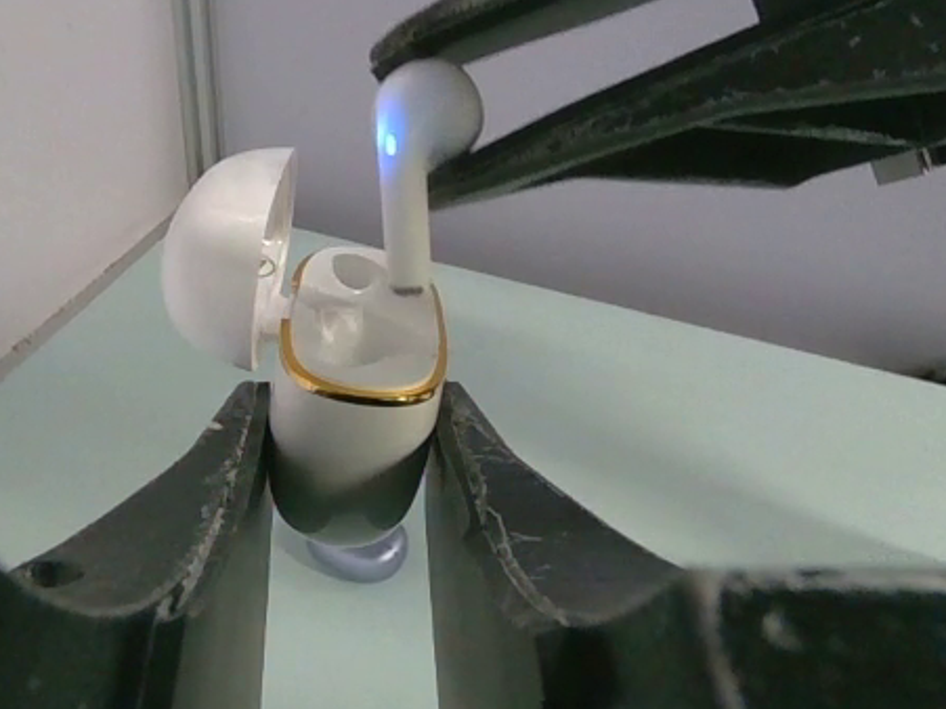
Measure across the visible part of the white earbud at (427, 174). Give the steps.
True size ≈ 3.0 cm
Edges: (427, 59), (427, 286)
Size in the image = 286 − 59 = 227 px
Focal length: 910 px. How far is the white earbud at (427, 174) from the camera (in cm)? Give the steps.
Distance from the camera = focal length × true size ÷ size in the image = 910 × 3.0 ÷ 227 = 12.0 cm
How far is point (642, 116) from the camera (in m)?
0.114
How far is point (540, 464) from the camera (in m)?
0.638
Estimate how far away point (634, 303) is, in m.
0.854
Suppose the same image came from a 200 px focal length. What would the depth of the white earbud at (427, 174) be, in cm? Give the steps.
Distance from the camera = focal length × true size ÷ size in the image = 200 × 3.0 ÷ 227 = 2.6 cm
